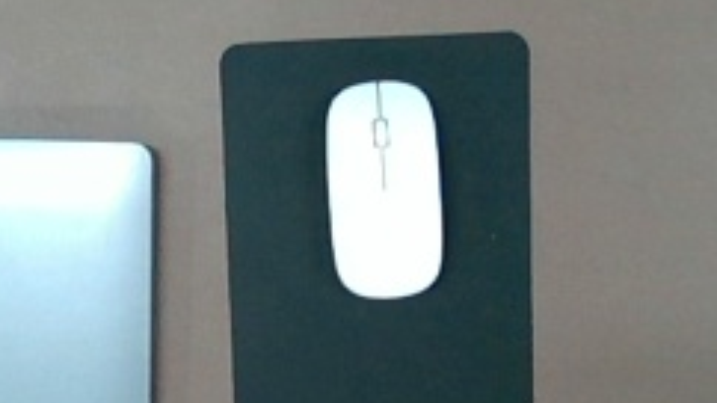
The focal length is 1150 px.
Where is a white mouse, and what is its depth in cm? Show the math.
Location: (386, 158)
Opposite edges: (379, 81), (389, 297)
Span in pixels = sqrt((389 - 379)**2 + (297 - 81)**2) = 216 px
Physical span ~ 11.3 cm
Depth = focal length * physical span / span in pixels = 1150 * 11.3 / 216 = 60.2 cm
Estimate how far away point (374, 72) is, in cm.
61.1
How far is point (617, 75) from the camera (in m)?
0.606
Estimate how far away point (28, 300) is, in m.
0.627
